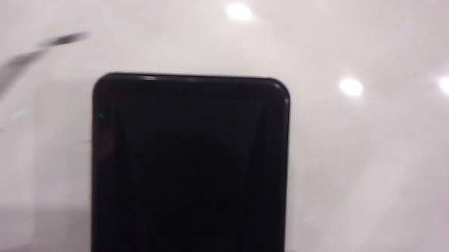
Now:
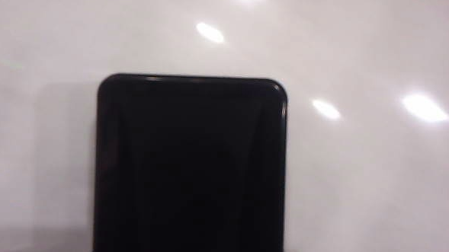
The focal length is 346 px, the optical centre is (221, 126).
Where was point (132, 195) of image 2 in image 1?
moved
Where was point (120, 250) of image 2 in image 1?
moved
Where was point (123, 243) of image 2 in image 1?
moved
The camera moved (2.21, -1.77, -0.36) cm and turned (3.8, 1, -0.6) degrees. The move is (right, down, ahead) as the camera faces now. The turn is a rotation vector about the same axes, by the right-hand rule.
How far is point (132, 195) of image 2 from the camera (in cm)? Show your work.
Match in image 1: it moved, so can't triangulate
Estimated depth ≈ 9.7 cm
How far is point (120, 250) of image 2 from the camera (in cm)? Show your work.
Match in image 1: it moved, so can't triangulate
Estimated depth ≈ 9.4 cm
